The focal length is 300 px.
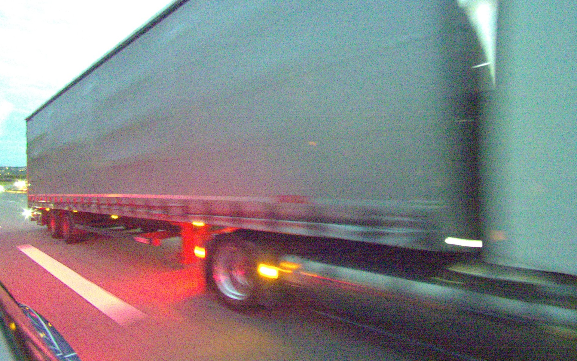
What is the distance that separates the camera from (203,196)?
11.7 feet

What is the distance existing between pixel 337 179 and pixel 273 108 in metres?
0.94

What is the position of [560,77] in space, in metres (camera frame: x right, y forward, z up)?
(1.52, 1.65, 0.55)

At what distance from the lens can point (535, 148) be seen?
172 centimetres

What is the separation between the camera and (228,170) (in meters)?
3.44

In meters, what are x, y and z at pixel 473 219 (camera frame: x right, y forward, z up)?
(1.21, 1.91, -0.25)

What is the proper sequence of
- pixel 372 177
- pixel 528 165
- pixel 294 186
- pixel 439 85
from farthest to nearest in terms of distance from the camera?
1. pixel 294 186
2. pixel 372 177
3. pixel 439 85
4. pixel 528 165

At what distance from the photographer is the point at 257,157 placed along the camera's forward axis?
3.12 metres

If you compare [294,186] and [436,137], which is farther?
[294,186]

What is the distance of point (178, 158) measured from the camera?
13.4 ft

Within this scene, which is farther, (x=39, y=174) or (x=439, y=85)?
(x=39, y=174)

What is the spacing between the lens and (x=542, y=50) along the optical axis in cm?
170

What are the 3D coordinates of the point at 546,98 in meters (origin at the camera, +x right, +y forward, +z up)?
(1.47, 1.68, 0.44)

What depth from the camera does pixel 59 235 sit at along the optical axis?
30.8ft

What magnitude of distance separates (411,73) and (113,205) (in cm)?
551

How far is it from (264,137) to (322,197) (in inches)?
36.8

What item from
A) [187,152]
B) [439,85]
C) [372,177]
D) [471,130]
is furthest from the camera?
[187,152]

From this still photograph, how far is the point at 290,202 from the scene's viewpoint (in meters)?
2.82

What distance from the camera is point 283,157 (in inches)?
112

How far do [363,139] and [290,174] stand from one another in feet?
2.53

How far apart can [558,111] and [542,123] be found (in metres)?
0.09

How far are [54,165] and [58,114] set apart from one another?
1389 millimetres
